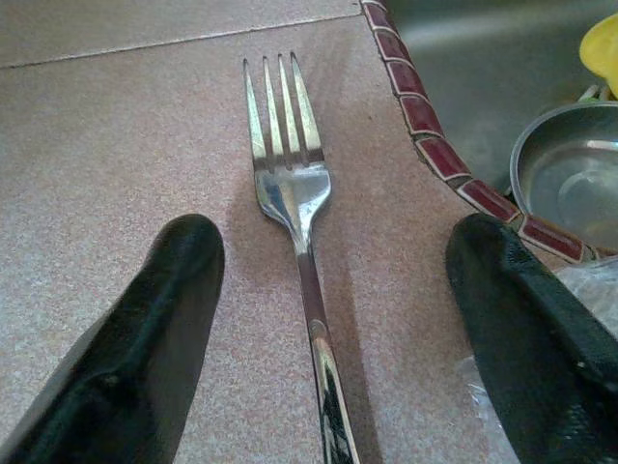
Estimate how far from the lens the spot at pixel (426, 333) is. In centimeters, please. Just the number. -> 10.2
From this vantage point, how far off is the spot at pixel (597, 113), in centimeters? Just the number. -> 30.5
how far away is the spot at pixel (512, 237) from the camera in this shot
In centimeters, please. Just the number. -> 8.4
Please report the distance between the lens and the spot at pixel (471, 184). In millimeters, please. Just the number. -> 124
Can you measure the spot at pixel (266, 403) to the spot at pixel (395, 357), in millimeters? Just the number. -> 35
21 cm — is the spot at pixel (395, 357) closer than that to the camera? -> yes
